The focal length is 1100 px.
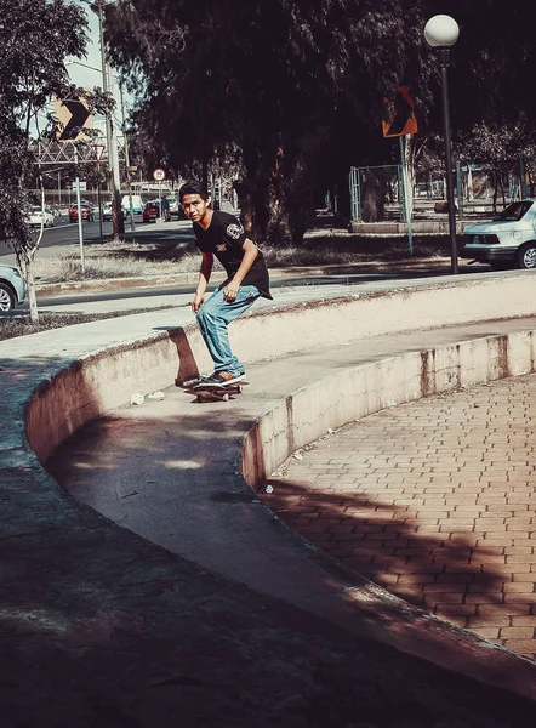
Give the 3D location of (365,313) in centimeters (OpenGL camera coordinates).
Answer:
(104, 54, -1170)

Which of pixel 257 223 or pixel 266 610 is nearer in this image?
pixel 266 610

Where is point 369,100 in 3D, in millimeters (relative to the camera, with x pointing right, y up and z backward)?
(2530, 6589, -27359)

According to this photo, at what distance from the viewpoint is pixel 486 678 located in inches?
107

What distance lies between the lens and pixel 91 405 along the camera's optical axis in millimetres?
7488

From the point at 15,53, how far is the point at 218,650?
1122 cm

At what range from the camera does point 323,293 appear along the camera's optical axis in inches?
477

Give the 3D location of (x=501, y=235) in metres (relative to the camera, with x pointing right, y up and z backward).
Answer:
(4.99, 2.73, -23.39)

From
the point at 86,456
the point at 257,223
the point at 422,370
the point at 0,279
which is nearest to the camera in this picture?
the point at 86,456

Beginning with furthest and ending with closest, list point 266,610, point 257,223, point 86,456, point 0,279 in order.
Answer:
point 257,223
point 0,279
point 86,456
point 266,610

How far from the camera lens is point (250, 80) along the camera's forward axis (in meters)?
27.7

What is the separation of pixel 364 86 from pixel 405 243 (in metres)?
6.93

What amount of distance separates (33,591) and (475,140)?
57917 mm

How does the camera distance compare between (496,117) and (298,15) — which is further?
(496,117)

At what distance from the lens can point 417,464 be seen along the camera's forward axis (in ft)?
25.9

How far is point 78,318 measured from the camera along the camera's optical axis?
14.6 meters

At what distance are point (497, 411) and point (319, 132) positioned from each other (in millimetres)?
19551

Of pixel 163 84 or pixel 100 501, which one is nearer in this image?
pixel 100 501

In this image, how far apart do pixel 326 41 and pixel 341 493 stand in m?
20.3

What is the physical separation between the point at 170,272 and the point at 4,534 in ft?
73.0

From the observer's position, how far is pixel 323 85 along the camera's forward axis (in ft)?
86.5

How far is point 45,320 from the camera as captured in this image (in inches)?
569

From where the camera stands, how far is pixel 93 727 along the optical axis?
2.23m
